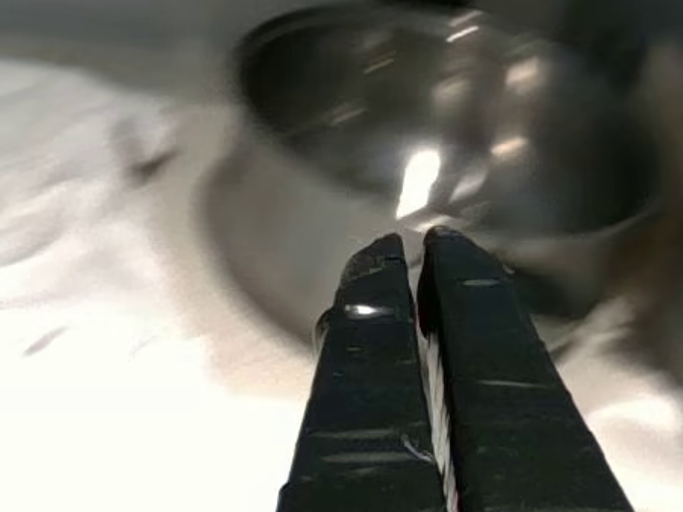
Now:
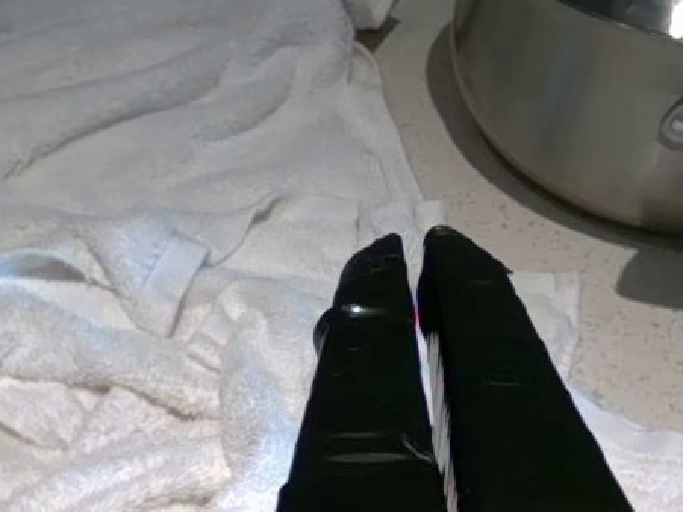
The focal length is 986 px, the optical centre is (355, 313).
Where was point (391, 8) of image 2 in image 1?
[163, 145]
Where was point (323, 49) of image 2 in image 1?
[98, 184]
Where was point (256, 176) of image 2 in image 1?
[31, 307]
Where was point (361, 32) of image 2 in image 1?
[134, 168]
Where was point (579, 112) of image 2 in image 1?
[328, 267]
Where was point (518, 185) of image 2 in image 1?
[276, 321]
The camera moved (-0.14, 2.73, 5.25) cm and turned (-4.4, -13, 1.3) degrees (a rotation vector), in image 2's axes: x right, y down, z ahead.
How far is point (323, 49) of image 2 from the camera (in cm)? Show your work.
In image 1: (98, 184)
Lens distortion: small
With the camera's turn undone = (98, 184) rotated by (4.4, 13, -1.3) degrees = (322, 115)
Parallax in y = 115 - 49 = 66 px
Pixels from centre = 115 - 313 = -198 px
Depth = (focal length × move down - pixels from centre × move ahead) / parallax = (986 × 2.73 - (-198) × 5.25) / 66 = (2691.78 - (-1039.5)) / 66 = 3731.28 / 66 = 56.5 cm
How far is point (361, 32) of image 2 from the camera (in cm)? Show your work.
In image 1: (134, 168)
Lens distortion: small
With the camera's turn undone = (134, 168) rotated by (4.4, 13, -1.3) degrees = (356, 96)
Parallax in y = 96 - 32 = 64 px
Pixels from centre = 96 - 313 = -217 px
Depth = (focal length × move down - pixels from centre × move ahead) / parallax = (986 × 2.73 - (-217) × 5.25) / 64 = (2691.78 - (-1139.25)) / 64 = 3831.03 / 64 = 59.9 cm
